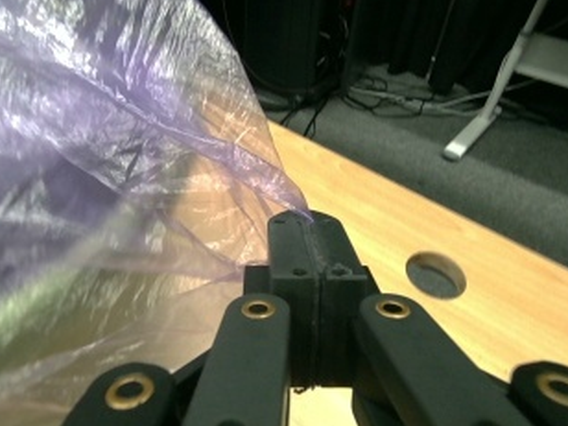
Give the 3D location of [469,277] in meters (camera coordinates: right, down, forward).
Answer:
(0.156, 0.054, 0.344)

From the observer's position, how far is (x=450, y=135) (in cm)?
167.2

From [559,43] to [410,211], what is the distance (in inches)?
61.36

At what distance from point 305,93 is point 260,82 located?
18.6 centimetres

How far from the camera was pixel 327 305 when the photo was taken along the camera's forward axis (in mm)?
80

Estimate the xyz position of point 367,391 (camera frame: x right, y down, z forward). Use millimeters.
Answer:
(15, 32, 72)

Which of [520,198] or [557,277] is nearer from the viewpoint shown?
[557,277]

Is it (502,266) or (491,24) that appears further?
(491,24)

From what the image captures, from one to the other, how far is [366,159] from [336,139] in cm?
15.7

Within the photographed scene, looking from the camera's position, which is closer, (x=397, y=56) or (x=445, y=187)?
(x=445, y=187)

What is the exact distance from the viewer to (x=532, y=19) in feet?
4.709

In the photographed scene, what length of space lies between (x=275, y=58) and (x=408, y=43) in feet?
2.533

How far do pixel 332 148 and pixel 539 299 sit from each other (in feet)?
4.156

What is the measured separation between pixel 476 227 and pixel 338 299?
351mm

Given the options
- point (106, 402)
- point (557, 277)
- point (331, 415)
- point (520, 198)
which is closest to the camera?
point (106, 402)

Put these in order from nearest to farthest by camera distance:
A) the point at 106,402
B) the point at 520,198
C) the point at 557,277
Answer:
the point at 106,402 < the point at 557,277 < the point at 520,198

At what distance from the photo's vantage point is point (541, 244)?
1274mm

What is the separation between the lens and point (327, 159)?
1.458 ft

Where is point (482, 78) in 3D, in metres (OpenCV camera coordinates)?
(0.883, -0.602, 1.819)

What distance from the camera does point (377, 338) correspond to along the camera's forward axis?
0.064 meters

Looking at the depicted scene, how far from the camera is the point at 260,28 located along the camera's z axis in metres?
1.469

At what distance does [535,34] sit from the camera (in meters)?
1.531

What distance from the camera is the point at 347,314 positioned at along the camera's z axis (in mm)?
80
